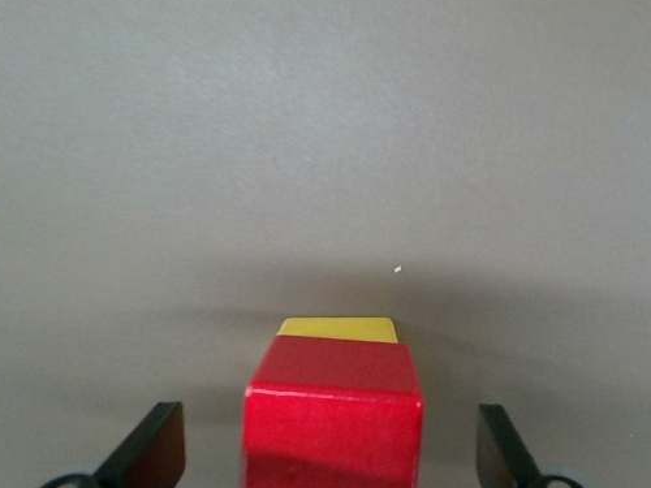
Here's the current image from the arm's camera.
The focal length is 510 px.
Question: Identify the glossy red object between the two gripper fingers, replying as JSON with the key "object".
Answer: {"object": "block"}

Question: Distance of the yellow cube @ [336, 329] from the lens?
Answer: Roughly 21.5cm.

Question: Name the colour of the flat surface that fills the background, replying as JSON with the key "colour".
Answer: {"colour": "grey"}

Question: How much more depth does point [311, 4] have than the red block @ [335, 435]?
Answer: That's about 7.6cm.

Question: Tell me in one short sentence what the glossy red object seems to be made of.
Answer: It seems to be made of painted wood.

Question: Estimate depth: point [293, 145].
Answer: 23.0cm.

